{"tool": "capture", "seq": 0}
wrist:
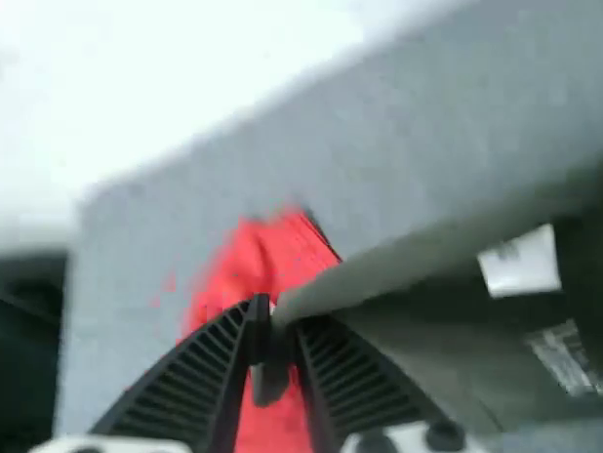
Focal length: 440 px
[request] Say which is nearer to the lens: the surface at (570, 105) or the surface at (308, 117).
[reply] surface at (570, 105)
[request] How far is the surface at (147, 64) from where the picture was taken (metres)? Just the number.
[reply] 0.488
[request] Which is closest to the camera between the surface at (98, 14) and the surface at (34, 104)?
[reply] surface at (98, 14)
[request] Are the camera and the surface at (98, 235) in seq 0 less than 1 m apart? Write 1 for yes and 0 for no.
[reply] 1
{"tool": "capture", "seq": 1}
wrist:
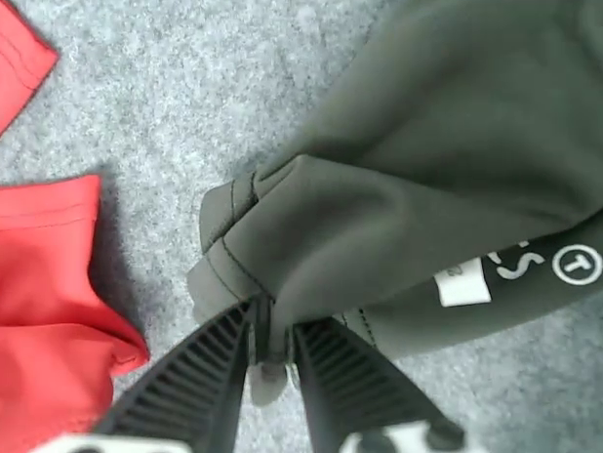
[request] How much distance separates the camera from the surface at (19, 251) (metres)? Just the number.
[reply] 0.186
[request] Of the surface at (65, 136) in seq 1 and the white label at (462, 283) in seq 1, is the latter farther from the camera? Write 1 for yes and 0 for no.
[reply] 0
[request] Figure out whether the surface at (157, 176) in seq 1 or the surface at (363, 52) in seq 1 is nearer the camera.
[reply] surface at (363, 52) in seq 1
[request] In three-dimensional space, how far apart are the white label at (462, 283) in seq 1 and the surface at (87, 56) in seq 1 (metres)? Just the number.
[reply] 0.162
